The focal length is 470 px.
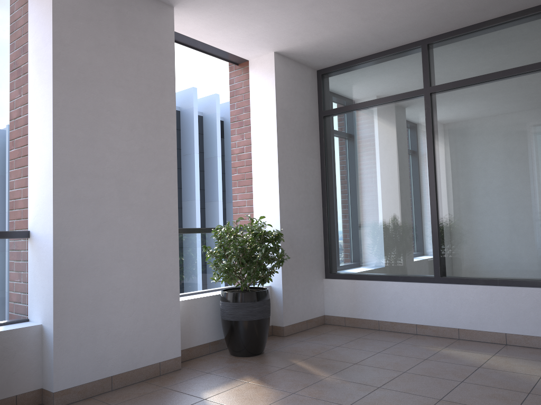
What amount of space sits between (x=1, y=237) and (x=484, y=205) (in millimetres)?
3879

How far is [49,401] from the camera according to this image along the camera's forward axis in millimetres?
2896

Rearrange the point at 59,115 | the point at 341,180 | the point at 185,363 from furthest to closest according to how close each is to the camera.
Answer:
the point at 341,180, the point at 185,363, the point at 59,115

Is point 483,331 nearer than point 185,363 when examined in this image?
No

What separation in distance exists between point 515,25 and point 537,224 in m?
1.76

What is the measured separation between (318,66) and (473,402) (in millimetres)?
3789

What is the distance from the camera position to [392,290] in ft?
15.5

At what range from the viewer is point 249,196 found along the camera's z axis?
4990mm

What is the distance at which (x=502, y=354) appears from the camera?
3748 millimetres

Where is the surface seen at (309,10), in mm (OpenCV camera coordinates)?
(328, -1623, 3961)

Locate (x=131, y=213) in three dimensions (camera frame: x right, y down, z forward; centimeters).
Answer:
(-101, 8, 338)

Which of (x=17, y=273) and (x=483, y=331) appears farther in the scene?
(x=483, y=331)

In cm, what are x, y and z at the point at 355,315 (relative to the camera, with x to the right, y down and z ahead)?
(90, 121, 498)

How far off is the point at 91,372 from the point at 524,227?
3.62 metres

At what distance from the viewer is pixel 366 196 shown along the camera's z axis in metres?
5.01

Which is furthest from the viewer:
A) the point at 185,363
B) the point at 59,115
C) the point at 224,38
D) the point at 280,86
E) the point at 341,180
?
the point at 341,180

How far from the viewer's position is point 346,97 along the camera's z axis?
205 inches

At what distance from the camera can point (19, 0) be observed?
3350 mm

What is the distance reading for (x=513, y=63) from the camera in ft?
13.6

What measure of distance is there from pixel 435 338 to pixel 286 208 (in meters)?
1.89

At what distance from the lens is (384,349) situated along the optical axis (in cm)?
404

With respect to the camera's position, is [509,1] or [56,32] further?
[509,1]

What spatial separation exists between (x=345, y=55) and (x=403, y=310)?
272 centimetres
